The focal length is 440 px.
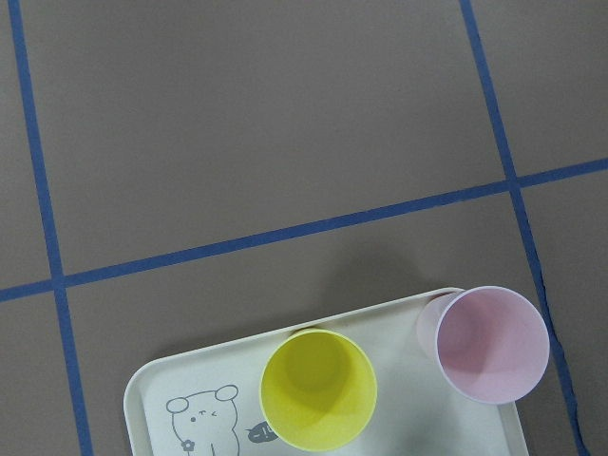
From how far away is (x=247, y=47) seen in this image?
39.4cm

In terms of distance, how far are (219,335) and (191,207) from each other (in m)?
0.112

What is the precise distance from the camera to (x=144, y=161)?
383 mm

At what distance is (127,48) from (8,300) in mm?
240

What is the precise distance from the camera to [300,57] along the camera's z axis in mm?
394

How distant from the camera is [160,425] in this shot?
14.20 inches

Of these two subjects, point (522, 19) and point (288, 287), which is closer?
point (288, 287)

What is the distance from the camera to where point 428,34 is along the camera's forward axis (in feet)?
1.309

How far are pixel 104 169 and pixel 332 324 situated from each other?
23.6 centimetres

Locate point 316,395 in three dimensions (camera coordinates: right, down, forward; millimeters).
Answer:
(10, 134, 359)

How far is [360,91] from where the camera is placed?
0.393 m

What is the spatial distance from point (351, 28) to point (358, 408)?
0.319 m

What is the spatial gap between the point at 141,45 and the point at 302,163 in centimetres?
17.9

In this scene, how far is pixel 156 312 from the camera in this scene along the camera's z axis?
1.217ft

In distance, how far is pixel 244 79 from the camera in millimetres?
391

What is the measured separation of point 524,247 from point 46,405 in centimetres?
42.4

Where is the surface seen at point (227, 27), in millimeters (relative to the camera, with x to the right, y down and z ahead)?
(-69, -183, 396)

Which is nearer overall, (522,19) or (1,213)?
(1,213)

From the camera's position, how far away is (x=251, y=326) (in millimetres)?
372

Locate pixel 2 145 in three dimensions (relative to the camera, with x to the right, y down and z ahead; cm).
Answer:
(-26.2, -7.4, 38.1)
